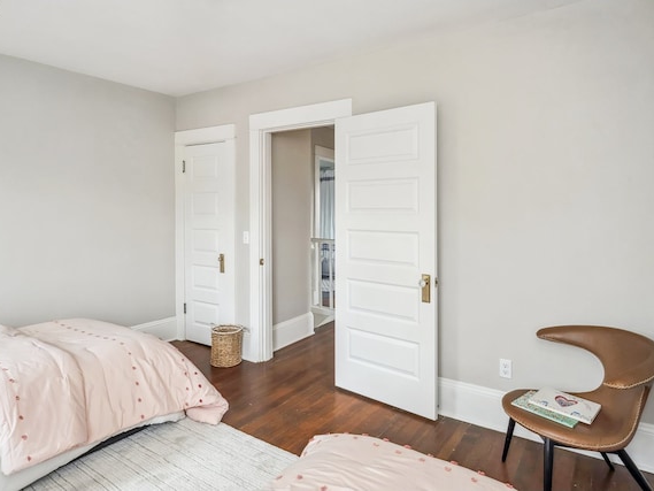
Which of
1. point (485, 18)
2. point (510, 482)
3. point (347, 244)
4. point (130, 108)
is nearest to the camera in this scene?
point (510, 482)

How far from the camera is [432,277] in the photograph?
2.66 m

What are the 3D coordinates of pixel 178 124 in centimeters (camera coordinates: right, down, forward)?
(-156, -127, 420)

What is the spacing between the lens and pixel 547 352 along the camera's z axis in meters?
2.45

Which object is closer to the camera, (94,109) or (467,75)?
(467,75)

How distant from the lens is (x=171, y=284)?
4.28 meters

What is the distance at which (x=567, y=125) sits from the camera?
234 centimetres

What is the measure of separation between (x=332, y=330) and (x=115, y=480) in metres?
2.99

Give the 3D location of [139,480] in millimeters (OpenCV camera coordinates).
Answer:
(-967, 1209, 2051)

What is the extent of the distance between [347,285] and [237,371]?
132 cm

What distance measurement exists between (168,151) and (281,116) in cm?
147

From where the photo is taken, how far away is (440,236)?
2.78 metres

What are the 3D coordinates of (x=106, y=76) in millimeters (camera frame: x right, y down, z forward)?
(-1951, -1492, 3507)

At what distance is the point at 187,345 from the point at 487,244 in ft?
10.2

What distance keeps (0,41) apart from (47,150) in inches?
32.1

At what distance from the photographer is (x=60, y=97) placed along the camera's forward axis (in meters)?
3.32

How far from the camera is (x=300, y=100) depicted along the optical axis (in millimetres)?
3348

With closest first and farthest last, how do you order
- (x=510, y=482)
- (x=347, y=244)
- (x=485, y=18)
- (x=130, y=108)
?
(x=510, y=482), (x=485, y=18), (x=347, y=244), (x=130, y=108)

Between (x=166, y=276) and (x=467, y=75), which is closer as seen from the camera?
(x=467, y=75)

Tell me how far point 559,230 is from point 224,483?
2309 millimetres

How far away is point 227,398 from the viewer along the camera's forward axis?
3.01 meters

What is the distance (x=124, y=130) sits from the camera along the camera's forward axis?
3785mm

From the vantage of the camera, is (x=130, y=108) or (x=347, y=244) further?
(x=130, y=108)
